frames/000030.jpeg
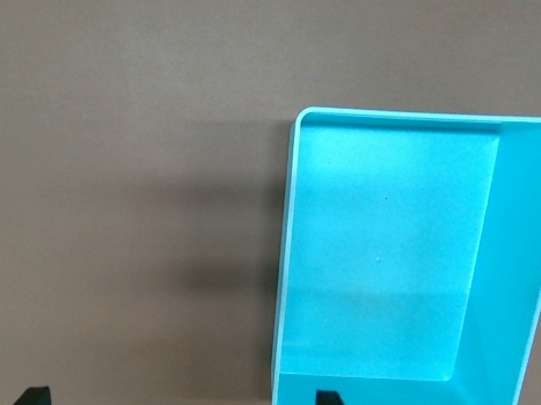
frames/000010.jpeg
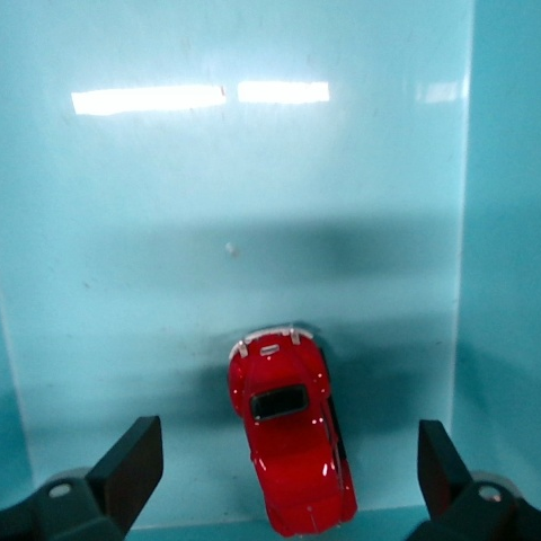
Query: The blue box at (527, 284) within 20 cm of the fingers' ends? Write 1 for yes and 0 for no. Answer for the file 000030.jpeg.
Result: 0
